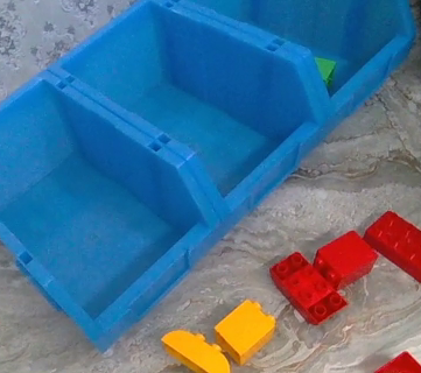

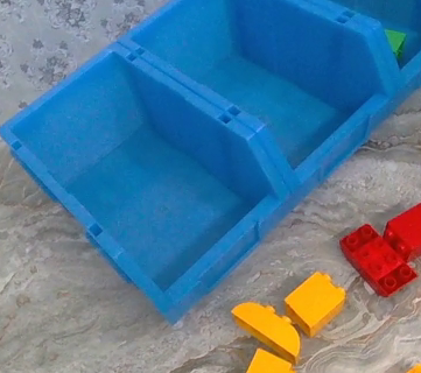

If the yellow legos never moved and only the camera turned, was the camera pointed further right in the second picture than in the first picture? no
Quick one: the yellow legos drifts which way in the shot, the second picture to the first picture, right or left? left
